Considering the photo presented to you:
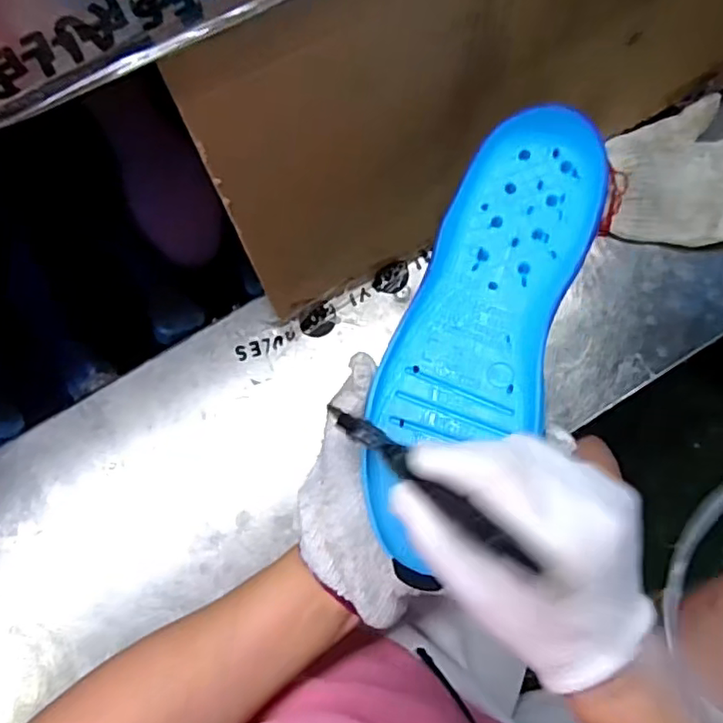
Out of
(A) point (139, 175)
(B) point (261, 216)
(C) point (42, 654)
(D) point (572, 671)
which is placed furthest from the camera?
(A) point (139, 175)

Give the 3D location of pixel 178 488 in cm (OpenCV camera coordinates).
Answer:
(-15.1, 10.5, 51.2)

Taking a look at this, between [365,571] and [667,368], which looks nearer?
[365,571]

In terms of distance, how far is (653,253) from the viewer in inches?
21.68

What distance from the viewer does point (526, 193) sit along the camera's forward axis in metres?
0.352

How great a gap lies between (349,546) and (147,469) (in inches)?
9.65

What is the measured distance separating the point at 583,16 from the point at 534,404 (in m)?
0.234

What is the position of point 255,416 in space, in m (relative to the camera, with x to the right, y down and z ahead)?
(-0.089, 0.046, 0.521)

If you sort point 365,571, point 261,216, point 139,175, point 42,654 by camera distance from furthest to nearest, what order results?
point 139,175 → point 42,654 → point 261,216 → point 365,571

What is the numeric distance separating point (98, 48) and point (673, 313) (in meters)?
0.491

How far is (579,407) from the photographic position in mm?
517

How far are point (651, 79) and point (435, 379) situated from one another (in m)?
0.334

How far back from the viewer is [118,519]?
0.508 metres

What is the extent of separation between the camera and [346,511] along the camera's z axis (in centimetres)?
34.0

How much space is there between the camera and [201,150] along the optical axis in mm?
297

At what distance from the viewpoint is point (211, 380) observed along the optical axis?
0.522 meters

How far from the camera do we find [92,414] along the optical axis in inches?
20.22

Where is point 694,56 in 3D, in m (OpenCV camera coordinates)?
(0.267, -0.245, 0.497)

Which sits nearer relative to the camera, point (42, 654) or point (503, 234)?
point (503, 234)

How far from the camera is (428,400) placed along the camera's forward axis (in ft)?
1.139

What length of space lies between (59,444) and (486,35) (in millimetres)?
435

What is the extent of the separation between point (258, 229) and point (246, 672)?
256mm

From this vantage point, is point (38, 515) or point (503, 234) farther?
point (38, 515)
